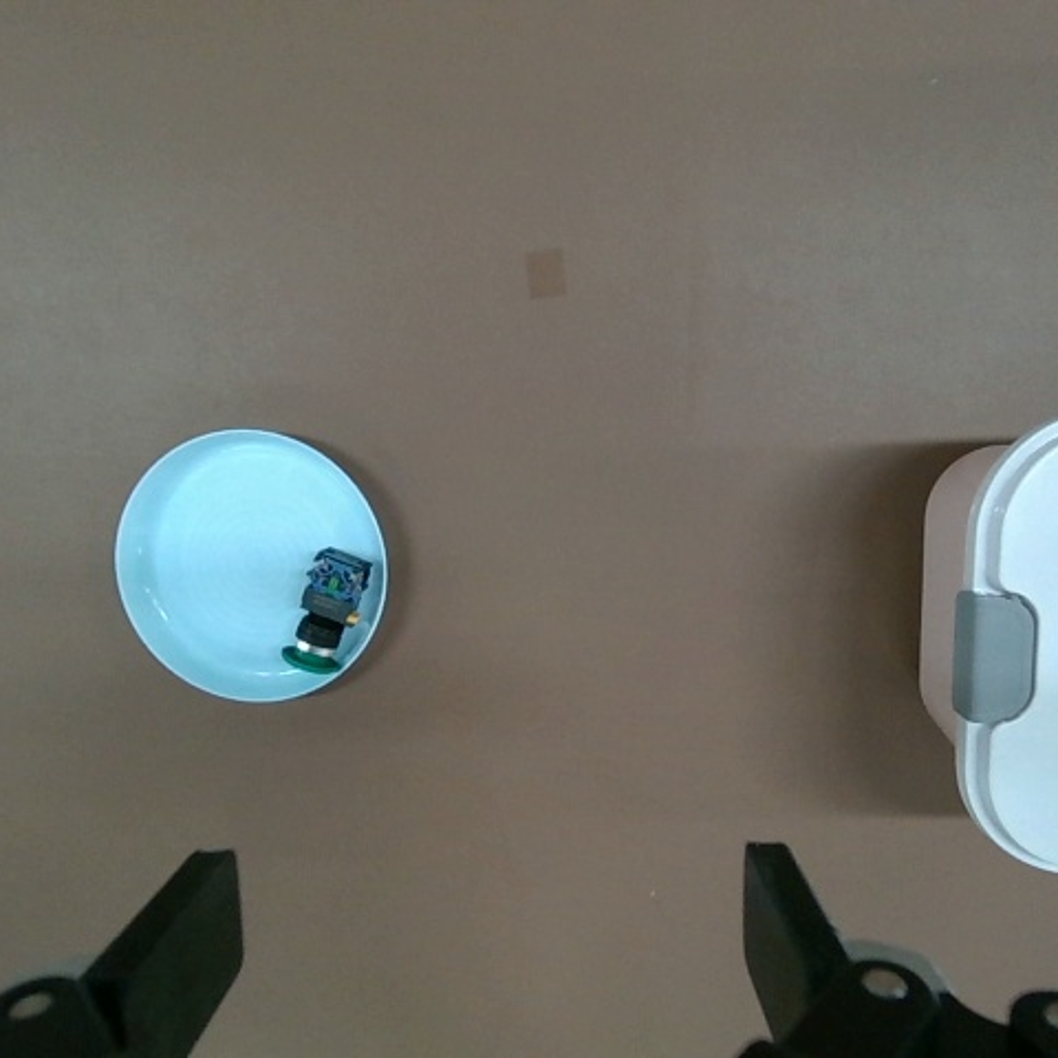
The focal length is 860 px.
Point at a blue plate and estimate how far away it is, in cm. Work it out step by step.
Location: (228, 519)
Edges: (152, 467), (350, 665)
Span in the image = √((350 - 152)² + (665 - 467)²) = 280 px
Real span ≈ 18.7 cm
Distance from the camera = focal length × real span / span in the image = 860 × 18.7 / 280 = 57.4 cm
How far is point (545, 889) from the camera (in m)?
0.611
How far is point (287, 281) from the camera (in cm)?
55.9
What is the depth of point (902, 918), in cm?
59.9
